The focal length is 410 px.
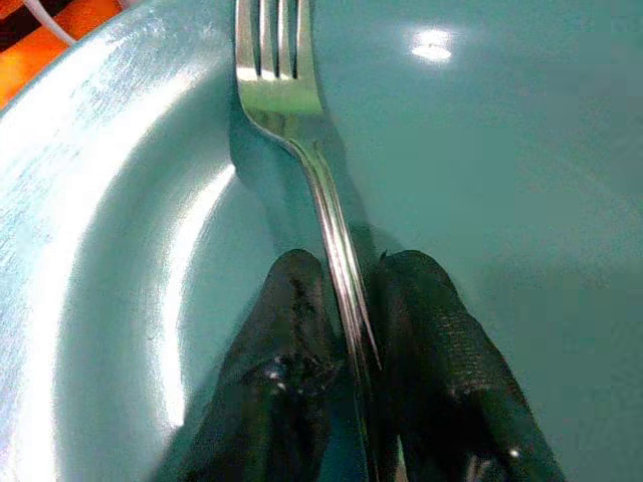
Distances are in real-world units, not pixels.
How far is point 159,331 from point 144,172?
0.040m

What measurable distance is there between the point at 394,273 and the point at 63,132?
0.275 ft

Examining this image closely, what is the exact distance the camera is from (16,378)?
0.261ft

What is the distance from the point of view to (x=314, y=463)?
6.8 cm

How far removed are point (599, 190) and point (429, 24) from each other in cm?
6.5

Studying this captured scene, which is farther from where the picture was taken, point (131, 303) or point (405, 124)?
point (405, 124)

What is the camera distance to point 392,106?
11.8 cm

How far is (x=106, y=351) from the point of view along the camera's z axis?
8.8 centimetres

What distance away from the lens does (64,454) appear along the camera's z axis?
0.077 metres

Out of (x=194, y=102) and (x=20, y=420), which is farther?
(x=194, y=102)

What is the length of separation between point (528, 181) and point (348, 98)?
0.054 meters

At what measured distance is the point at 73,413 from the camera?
3.17 inches

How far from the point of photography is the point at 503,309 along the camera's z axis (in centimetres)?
9.9

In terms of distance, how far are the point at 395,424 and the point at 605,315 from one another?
5.8cm

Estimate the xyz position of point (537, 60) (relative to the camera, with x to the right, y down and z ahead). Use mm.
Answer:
(60, -50, 114)

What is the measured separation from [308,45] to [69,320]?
3.61 inches

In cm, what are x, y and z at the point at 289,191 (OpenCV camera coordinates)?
(-0.8, -1.2, 10.8)

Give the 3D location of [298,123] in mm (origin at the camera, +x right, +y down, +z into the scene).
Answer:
(-6, -31, 112)

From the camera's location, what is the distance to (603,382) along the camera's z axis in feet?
0.293

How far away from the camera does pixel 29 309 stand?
3.36 inches
